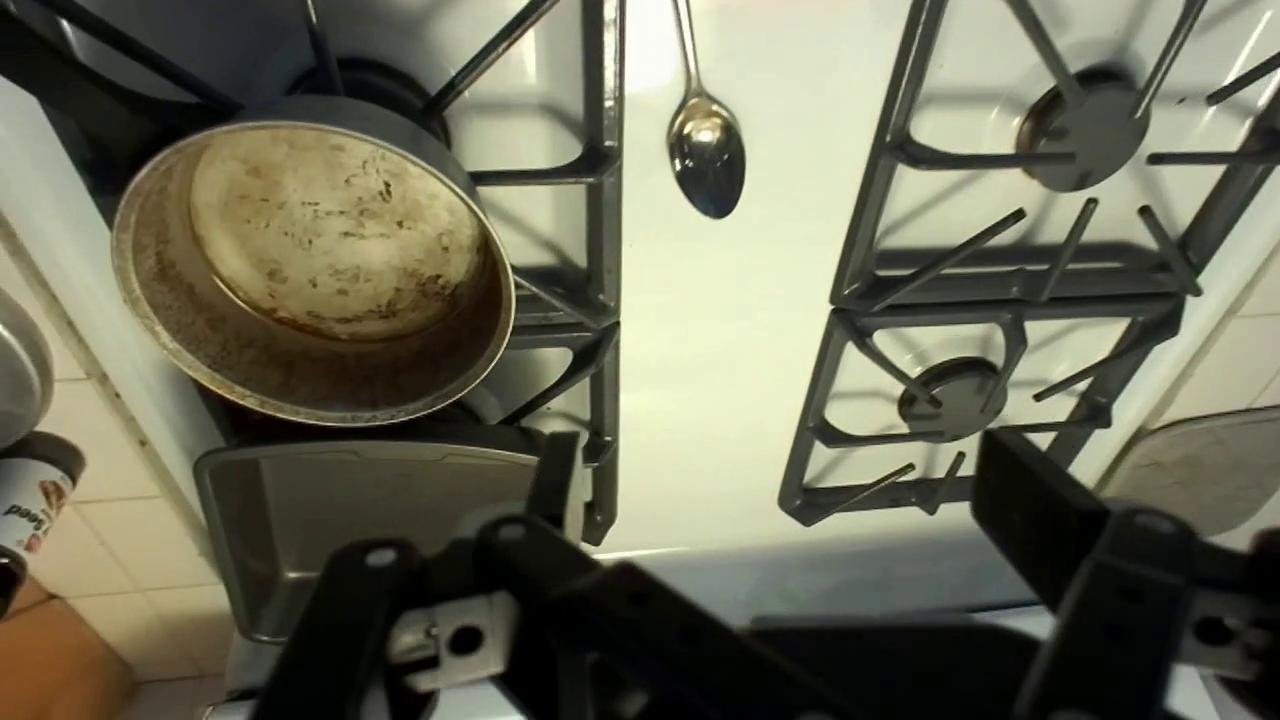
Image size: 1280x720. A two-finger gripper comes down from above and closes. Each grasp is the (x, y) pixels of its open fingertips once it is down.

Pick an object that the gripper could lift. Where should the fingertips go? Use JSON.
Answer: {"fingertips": [[660, 176], [752, 160]]}

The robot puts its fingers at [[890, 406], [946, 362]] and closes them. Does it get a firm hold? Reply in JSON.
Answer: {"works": true}

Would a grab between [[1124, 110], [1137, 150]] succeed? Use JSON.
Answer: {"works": false, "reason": "misses"}

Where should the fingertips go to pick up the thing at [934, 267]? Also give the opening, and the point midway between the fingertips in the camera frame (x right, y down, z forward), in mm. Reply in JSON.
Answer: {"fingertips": [[949, 343], [984, 275]], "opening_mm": 59, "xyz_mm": [222, -38, 506]}

